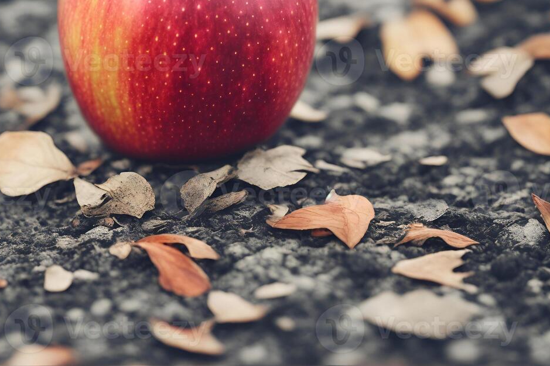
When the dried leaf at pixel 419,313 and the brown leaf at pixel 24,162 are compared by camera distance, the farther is the brown leaf.
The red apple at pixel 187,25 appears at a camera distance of 29.5cm.
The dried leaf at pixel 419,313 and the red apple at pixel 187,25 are 9.6cm apart.
